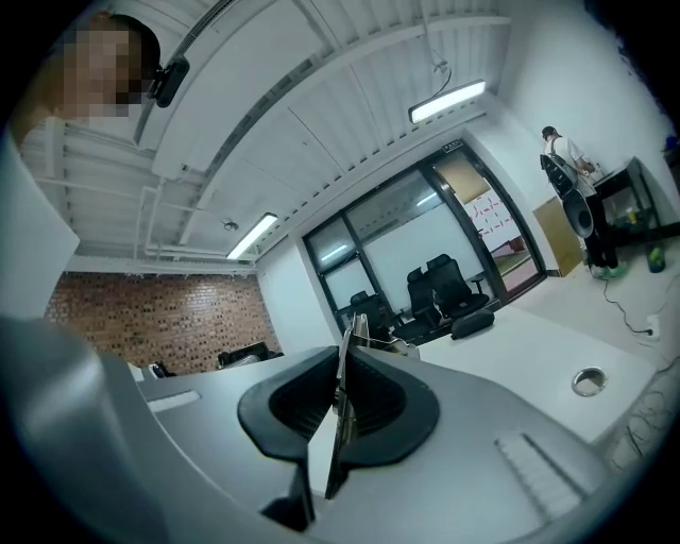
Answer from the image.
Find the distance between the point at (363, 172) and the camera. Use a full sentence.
From the viewpoint of this photo, the point at (363, 172) is 7.4 feet away.
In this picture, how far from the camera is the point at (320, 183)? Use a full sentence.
The point at (320, 183) has a depth from the camera of 7.7 feet.
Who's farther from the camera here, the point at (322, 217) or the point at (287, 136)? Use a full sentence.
Checking the point at (322, 217) against the point at (287, 136), the farther from the camera turns out to be the point at (322, 217).
